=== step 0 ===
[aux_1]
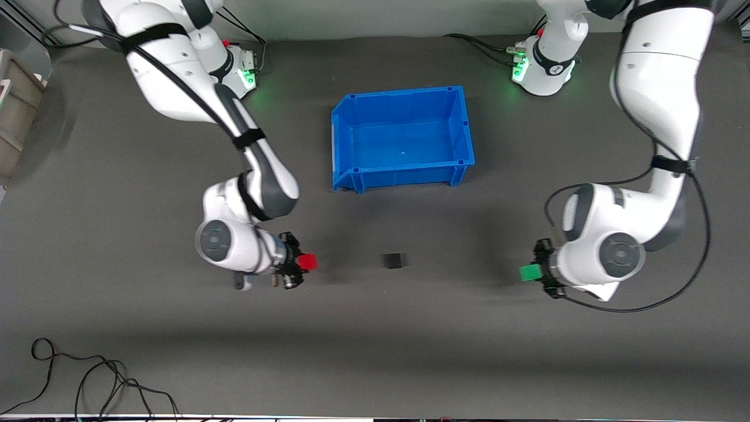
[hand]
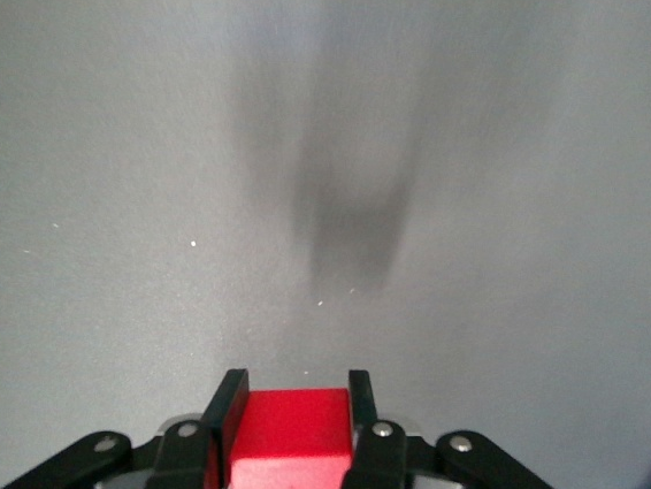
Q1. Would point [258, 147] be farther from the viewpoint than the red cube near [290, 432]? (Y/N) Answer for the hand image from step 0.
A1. Y.

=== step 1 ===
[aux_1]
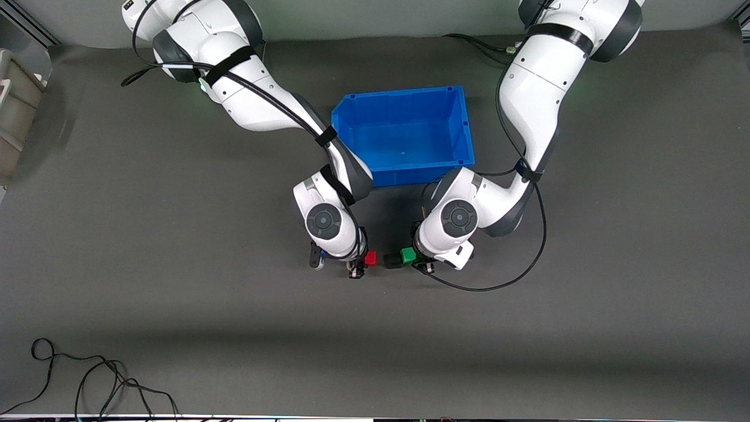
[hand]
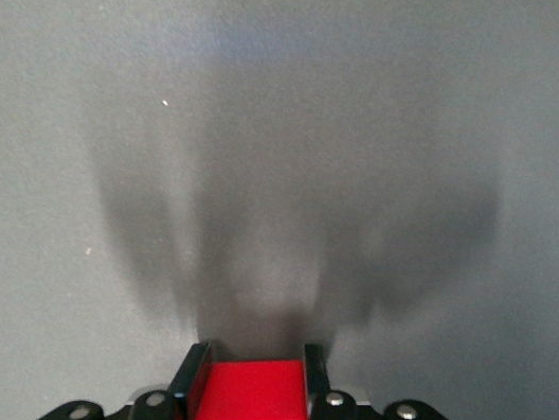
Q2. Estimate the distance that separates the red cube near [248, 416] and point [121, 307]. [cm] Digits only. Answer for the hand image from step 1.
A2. 6.4

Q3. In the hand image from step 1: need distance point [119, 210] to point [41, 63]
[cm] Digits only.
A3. 5.4

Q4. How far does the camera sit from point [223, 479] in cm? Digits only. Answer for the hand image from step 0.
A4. 12.5

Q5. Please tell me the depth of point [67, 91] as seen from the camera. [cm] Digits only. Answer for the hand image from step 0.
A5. 18.7

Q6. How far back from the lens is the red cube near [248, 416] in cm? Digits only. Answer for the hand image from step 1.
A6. 12.6

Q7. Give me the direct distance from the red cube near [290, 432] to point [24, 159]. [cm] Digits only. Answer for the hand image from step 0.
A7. 16.7

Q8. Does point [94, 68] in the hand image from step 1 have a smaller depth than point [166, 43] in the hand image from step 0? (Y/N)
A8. Y.

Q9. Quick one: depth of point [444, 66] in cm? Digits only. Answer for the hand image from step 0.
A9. 19.6

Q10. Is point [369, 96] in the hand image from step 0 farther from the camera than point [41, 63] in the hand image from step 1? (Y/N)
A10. Y.

